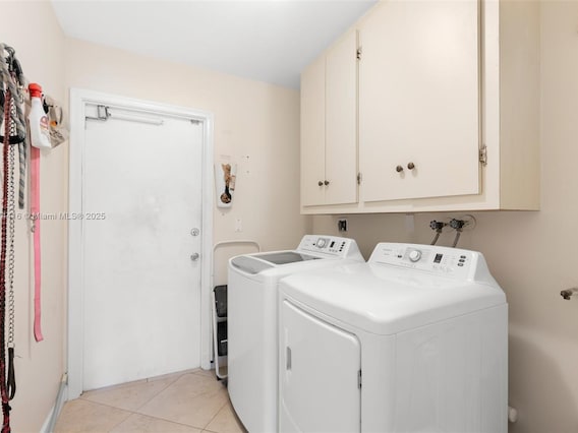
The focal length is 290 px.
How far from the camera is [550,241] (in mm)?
1144

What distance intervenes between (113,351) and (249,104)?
7.12 feet

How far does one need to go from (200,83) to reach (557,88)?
2232 mm

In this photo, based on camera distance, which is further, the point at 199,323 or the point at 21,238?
the point at 199,323

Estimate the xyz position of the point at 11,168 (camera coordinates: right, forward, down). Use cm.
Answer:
(-99, 108, -17)

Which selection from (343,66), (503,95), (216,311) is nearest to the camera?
(503,95)

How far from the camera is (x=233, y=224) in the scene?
2.43 m

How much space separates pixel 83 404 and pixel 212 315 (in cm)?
92

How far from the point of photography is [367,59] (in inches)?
61.1

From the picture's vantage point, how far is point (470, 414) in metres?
0.99

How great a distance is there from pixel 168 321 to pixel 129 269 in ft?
1.60

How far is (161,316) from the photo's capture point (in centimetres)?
222

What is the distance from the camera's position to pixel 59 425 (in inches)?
68.1

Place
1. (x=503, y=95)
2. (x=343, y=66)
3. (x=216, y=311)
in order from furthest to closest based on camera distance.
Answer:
(x=216, y=311)
(x=343, y=66)
(x=503, y=95)

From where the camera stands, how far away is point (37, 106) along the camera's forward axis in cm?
116

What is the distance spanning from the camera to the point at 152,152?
2.20 m

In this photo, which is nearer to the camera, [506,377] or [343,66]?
[506,377]

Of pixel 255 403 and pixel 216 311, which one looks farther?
pixel 216 311

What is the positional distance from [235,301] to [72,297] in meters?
1.15

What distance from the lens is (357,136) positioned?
1651 millimetres

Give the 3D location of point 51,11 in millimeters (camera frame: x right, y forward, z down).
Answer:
(-1322, 1670, -1145)

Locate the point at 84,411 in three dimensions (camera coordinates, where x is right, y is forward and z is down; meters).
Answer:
(-1.26, 1.85, 1.21)

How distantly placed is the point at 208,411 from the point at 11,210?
1.53 m
